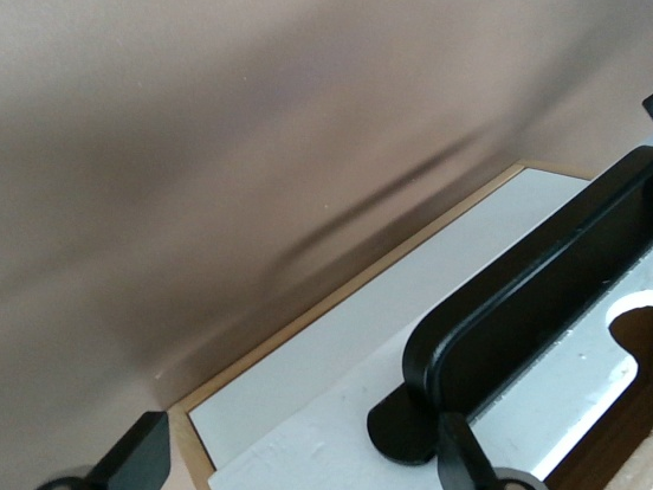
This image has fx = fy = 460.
What's the front-to-back distance from point x=96, y=237 to point x=418, y=311, relative to the camera?
=> 7.3 centimetres
how far away is point x=530, y=379 from the camera in this shot
=> 18.3 centimetres
What's the camera-distance offset of point x=306, y=400 beyond point x=425, y=439?
=> 9.8 centimetres
